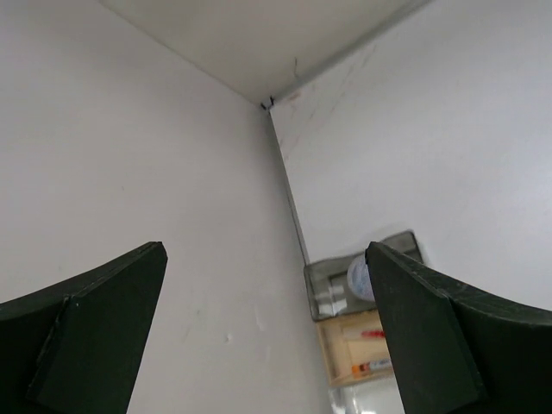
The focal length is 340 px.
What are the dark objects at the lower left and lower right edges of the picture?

The gripper's fingers

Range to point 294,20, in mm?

About 550 millimeters

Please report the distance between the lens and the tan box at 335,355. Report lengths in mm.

About 484 millimeters

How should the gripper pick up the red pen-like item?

Grip it gently around its middle, across its narrow width, and lift it straight up out of the tray.

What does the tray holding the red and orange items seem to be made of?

Light wood

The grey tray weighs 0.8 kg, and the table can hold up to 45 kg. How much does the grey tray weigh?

0.8 kg

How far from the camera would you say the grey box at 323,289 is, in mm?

About 458 millimeters

